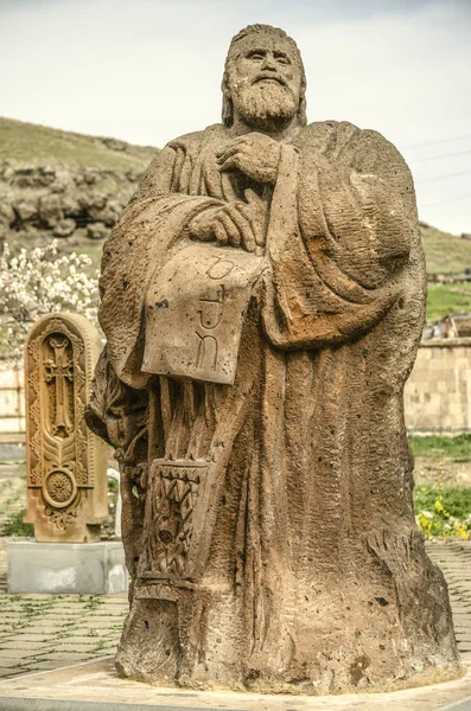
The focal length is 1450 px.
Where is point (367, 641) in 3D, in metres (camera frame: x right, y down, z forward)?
(0.54, 1.18, 5.98)

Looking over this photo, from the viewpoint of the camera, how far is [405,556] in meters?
6.22

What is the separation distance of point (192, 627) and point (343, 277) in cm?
158

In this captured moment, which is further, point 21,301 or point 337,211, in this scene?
point 21,301

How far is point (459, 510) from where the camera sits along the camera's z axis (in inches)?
670

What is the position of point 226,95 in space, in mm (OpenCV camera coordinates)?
(-44, -1213, 6742)

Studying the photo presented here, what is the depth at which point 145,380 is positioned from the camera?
20.7 ft

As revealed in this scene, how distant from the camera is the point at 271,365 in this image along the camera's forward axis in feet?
20.1

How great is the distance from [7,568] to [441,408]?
22551 mm

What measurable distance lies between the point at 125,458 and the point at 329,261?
133 cm

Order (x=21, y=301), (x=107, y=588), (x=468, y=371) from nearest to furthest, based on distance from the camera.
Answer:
(x=107, y=588) < (x=21, y=301) < (x=468, y=371)

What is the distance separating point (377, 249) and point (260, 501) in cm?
117

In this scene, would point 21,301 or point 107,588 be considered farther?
point 21,301

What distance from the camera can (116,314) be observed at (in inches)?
250

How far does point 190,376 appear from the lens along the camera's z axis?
6016mm

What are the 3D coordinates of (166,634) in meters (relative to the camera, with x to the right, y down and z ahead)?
(-0.29, 1.18, 6.10)

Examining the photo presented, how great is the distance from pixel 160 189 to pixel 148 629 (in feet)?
6.57

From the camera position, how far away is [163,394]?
6242 mm

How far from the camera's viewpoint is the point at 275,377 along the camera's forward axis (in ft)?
20.1

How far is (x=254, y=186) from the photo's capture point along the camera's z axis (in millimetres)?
6391

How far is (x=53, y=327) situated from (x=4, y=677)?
504cm

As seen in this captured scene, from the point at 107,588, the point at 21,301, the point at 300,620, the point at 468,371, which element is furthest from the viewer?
the point at 468,371

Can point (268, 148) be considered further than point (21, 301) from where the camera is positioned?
No
